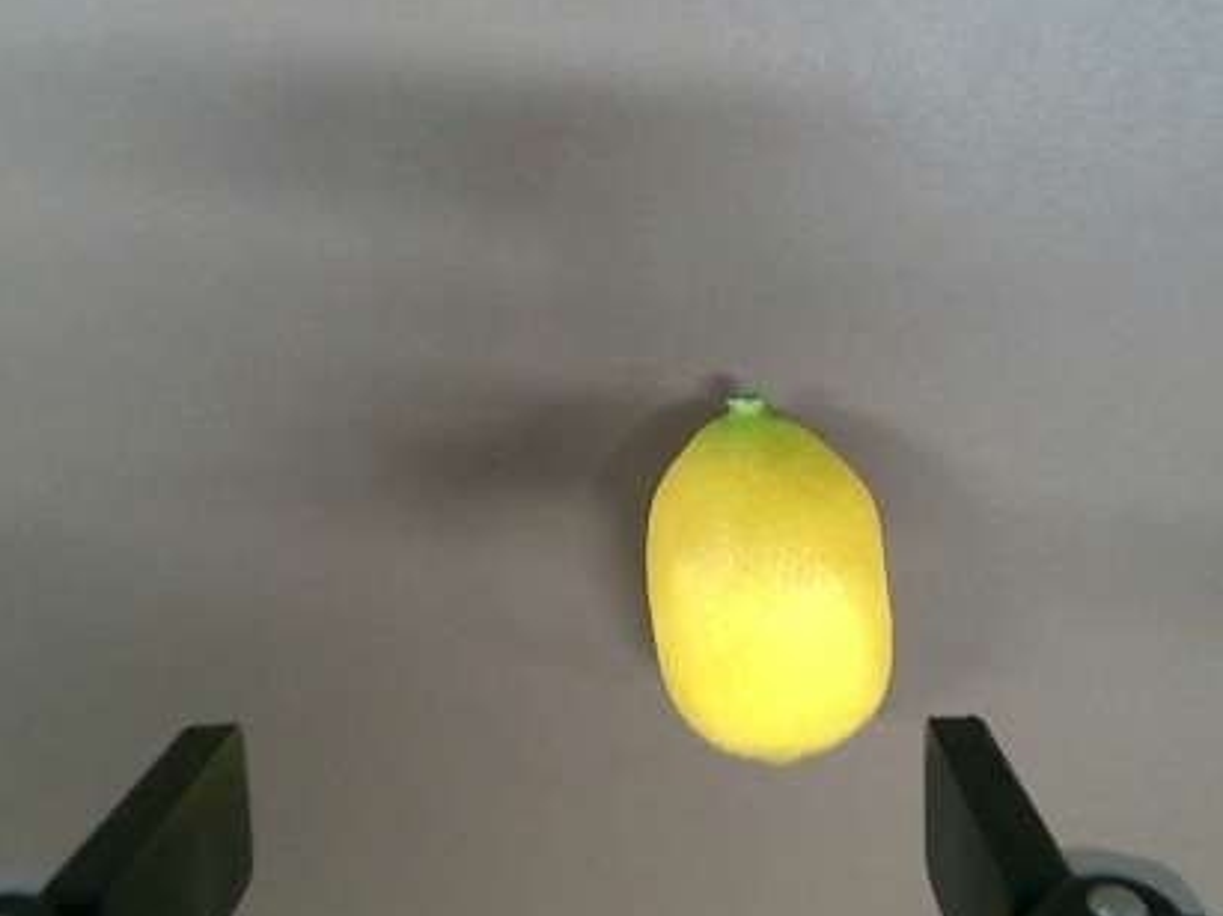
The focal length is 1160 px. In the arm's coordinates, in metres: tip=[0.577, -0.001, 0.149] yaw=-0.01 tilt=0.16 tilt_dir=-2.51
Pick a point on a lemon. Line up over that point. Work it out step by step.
Lemon: at (766, 575)
Spot straight below the gripper: (674, 468)
Error right in the image ≈ 0.023 m
Error up in the image ≈ -0.018 m
Image right, in the arm's axes = (cos(yaw), sin(yaw)) = (cos(-0.01), sin(-0.01)) = (1.000, -0.010)
Image up, in the arm's axes = (-sin(yaw), cos(yaw)) = (0.010, 1.000)
Move = error right · image right + error up · image up = 0.023 · (1.000, -0.010) + (-0.018) · (0.010, 1.000) = (0.023, -0.018) m
Target = tip + move = (0.577, -0.001) + (0.023, -0.018) = (0.600, -0.019) m
Distance to move = √(0.023² + (-0.018)²) = 0.029 m
Lined up before the move (within 0.02 m)? 0.029 ≥ 0.02, so no
